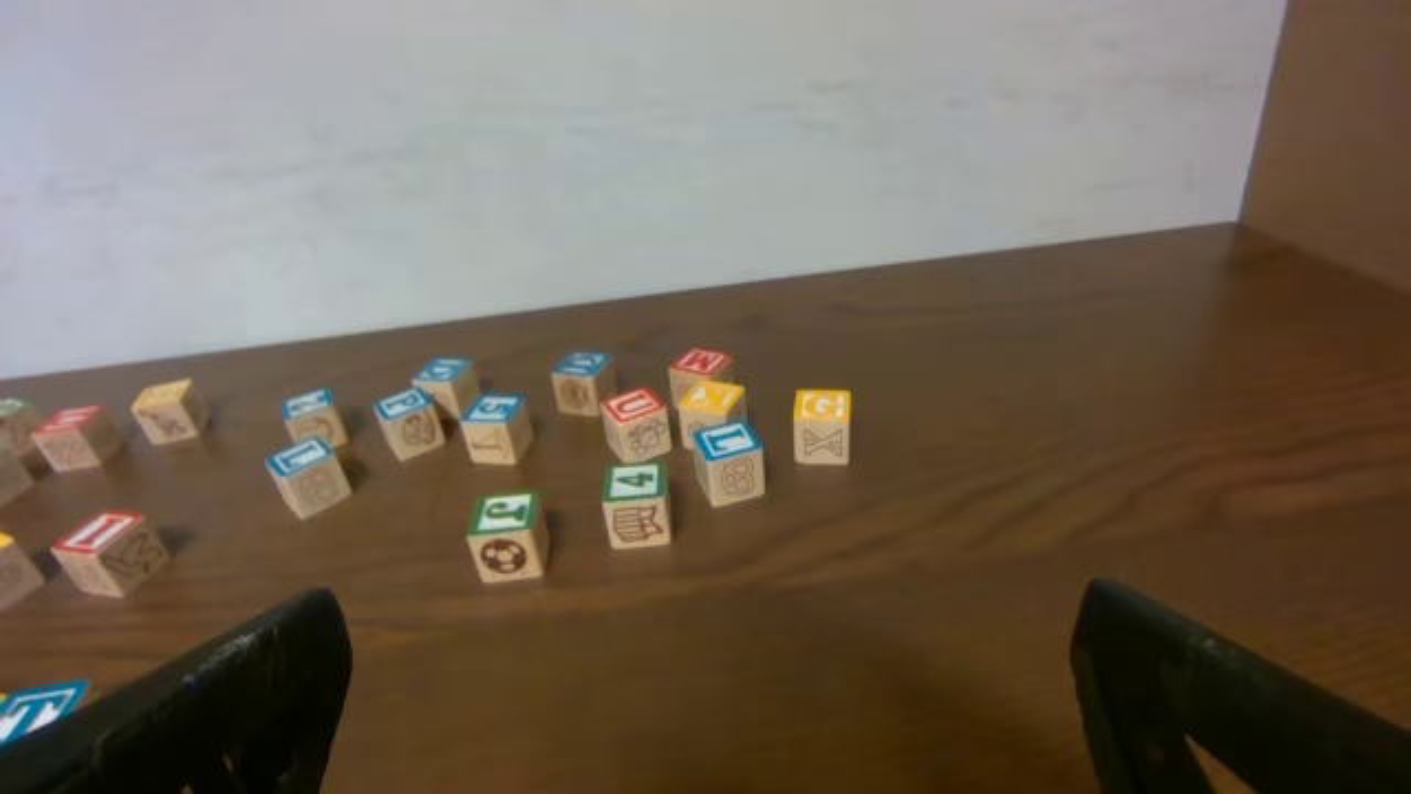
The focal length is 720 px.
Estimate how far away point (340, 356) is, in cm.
57.9
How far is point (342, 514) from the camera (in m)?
0.40
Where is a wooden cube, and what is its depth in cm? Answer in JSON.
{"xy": [111, 552], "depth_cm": 34.7}
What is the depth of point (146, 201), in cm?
54.0
